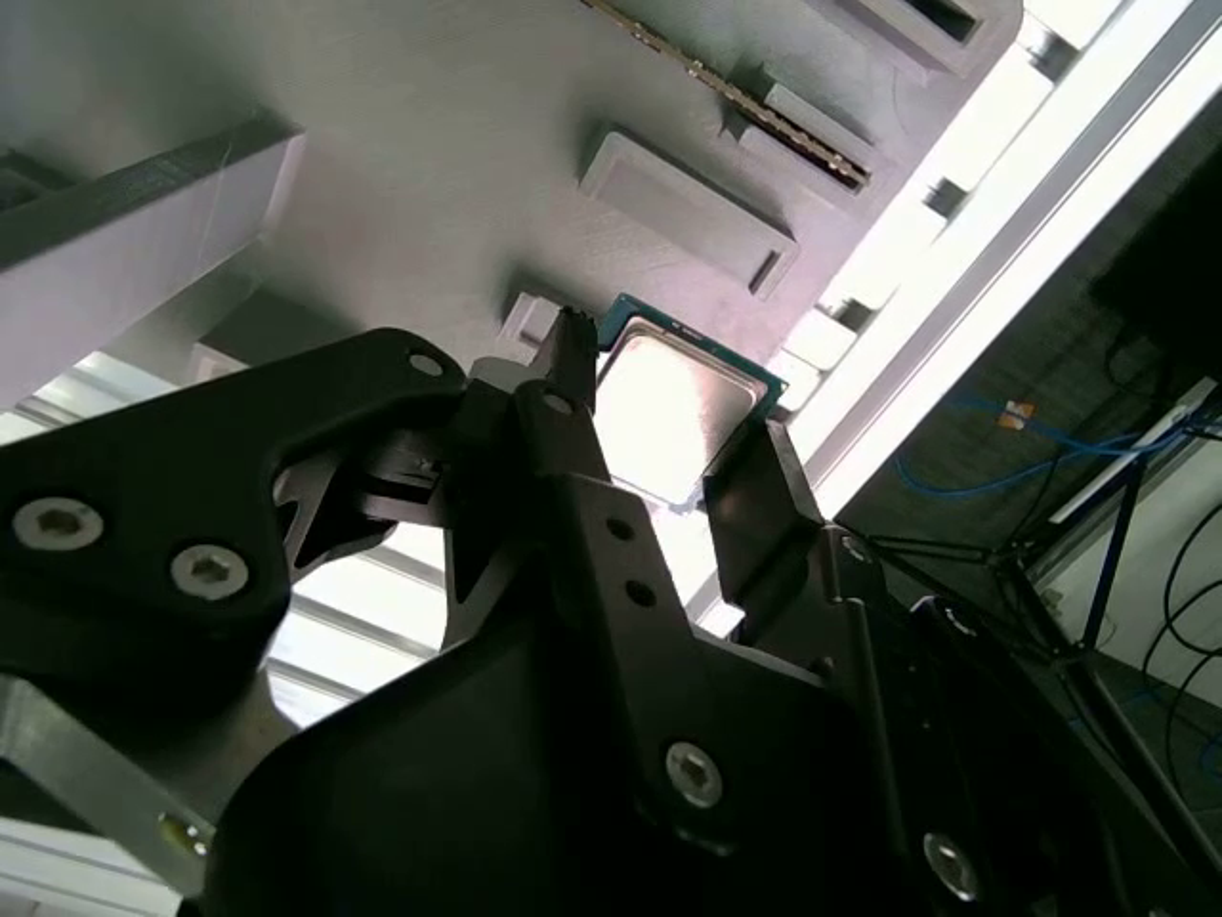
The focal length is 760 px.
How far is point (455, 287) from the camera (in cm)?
21.8
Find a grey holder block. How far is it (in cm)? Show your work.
Pixel: (631, 176)
Endpoints: (593, 157), (786, 271)
Apparent span = √((786 - 593)² + (271 - 157)²) = 224 px
True span ≈ 5.9 cm
Depth = focal length · true span / apparent span = 760 · 5.9 / 224 = 20.0 cm
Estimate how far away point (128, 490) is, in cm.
7.2
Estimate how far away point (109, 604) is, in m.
0.06
